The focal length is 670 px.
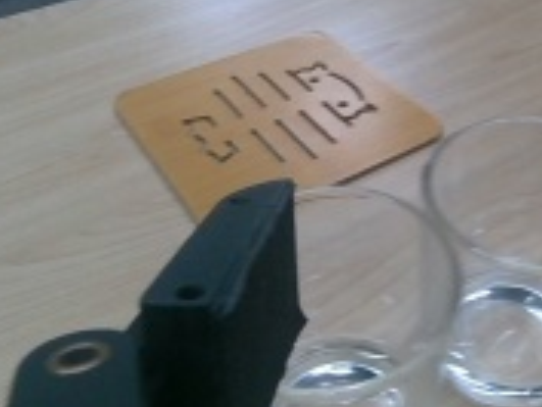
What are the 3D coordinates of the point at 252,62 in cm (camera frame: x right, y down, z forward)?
(-1.0, -8.8, 42.1)

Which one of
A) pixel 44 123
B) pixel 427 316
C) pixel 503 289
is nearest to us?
pixel 503 289

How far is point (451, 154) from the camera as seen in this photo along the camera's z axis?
0.215m

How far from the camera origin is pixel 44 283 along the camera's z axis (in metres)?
0.309

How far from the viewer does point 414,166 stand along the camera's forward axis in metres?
0.336

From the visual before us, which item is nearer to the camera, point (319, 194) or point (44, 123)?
point (319, 194)

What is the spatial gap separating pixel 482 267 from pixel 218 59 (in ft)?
0.924

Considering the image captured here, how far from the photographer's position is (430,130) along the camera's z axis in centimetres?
35.3

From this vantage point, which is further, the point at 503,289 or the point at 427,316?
the point at 427,316

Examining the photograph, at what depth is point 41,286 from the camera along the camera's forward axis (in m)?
0.307

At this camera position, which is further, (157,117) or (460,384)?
(157,117)

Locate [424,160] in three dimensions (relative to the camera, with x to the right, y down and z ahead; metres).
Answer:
(0.080, -0.022, 0.339)

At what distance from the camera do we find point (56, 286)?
30.6 centimetres

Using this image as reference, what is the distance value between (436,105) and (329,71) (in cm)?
7.1

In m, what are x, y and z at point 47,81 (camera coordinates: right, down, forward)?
(-0.129, -0.074, 0.430)

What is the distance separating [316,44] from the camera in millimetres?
432

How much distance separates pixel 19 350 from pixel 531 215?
207 mm

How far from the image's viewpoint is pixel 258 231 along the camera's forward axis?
3.30 inches

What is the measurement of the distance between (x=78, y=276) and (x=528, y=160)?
0.644ft

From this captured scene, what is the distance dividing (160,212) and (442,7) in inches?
10.12

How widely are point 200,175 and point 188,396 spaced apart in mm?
275

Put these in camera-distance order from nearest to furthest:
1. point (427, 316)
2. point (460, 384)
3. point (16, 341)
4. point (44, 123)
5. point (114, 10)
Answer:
point (427, 316) → point (460, 384) → point (16, 341) → point (44, 123) → point (114, 10)

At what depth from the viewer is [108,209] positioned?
33.9cm
